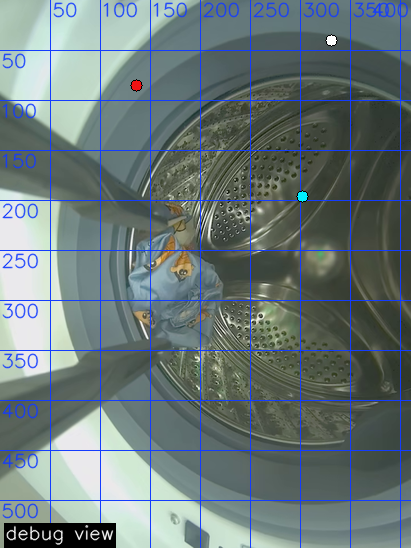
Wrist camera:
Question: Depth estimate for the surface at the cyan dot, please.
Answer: 0.479 metres.

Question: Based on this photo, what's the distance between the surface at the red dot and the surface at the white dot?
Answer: 0.118 metres.

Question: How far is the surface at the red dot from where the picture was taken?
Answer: 0.185 metres.

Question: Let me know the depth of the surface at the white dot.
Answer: 0.131 metres.

